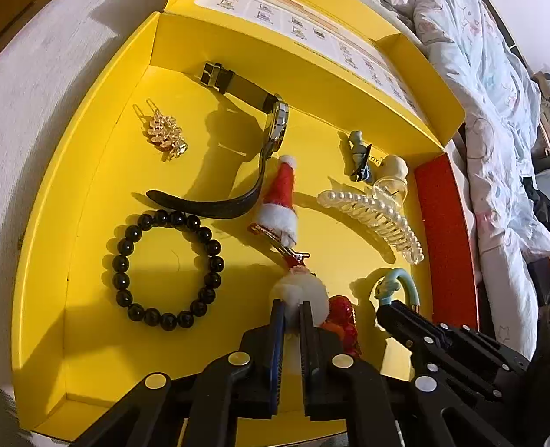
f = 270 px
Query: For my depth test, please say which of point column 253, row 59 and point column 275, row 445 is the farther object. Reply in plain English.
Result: My answer is point column 253, row 59.
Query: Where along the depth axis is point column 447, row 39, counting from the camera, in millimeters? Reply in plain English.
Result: 484 millimeters or so.
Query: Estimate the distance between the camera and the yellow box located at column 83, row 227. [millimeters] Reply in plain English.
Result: Somewhere near 127 millimeters.
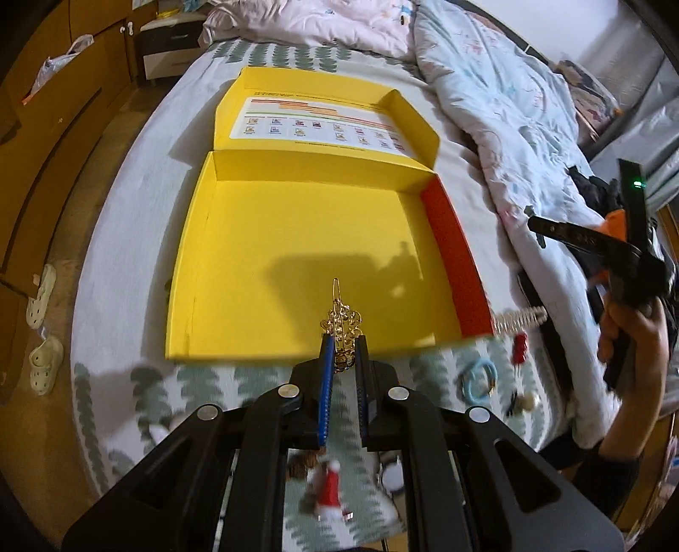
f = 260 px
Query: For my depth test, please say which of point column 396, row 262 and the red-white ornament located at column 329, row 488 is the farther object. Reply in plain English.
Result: My answer is point column 396, row 262.
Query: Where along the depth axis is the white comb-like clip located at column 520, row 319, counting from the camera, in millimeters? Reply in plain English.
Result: 307 millimeters or so.
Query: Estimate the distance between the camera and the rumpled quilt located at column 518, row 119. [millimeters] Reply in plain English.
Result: Somewhere near 677 millimeters.
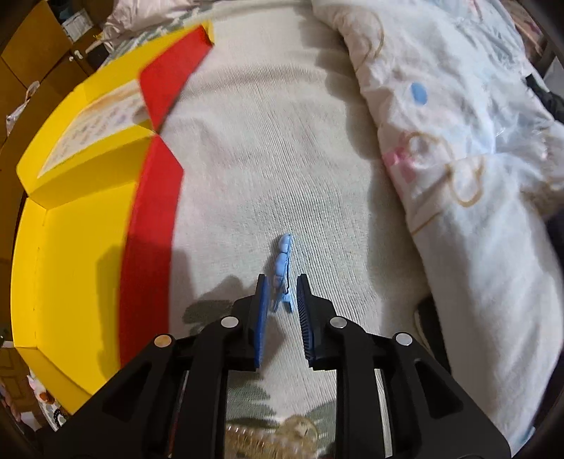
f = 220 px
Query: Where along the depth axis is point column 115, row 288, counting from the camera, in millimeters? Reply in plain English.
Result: 154 millimeters or so.
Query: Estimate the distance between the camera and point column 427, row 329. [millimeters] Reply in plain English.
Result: Somewhere near 133 millimeters.
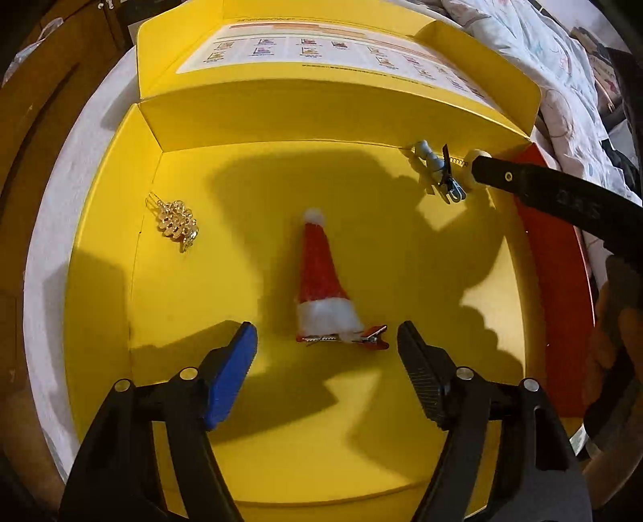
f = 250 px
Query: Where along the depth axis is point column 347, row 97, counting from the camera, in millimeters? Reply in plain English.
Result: 134 millimeters or so.
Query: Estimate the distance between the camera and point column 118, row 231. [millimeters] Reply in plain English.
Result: Somewhere near 107 millimeters.
